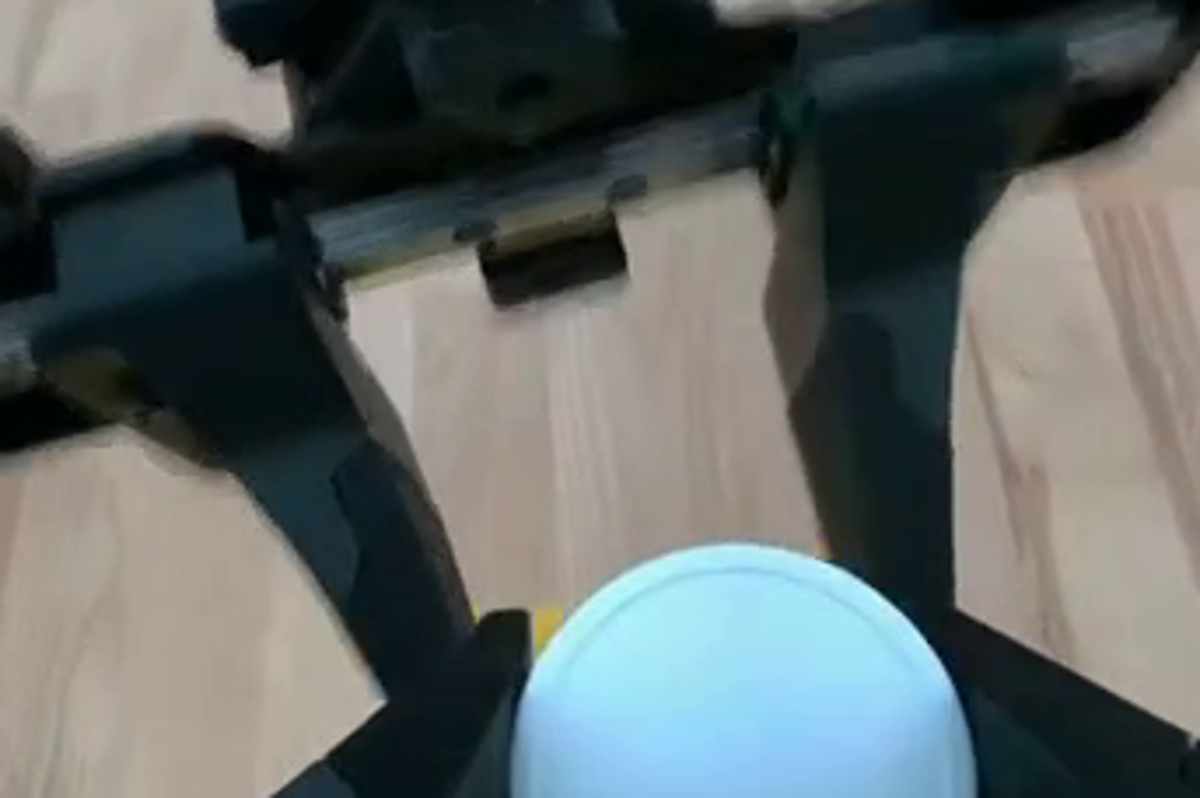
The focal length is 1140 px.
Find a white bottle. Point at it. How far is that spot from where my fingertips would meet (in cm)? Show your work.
Where the fingertips would meet: pixel (705, 644), depth ≈ 11.0 cm
White bottle: pixel (743, 747), depth ≈ 8.3 cm
Ahead = object depth − fingertip depth = 8.3 − 11.0 = -2.7 cm
Right of the fingertips ≈ 0.0 cm
Down from the fingertips ≈ 0.3 cm
Distance = √(ahead² + right² + down²) = √((-2.7)² + 0.0² + 0.3²) = 2.7 cm
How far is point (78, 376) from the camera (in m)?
0.12
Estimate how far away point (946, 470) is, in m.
0.12
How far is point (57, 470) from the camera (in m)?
0.40
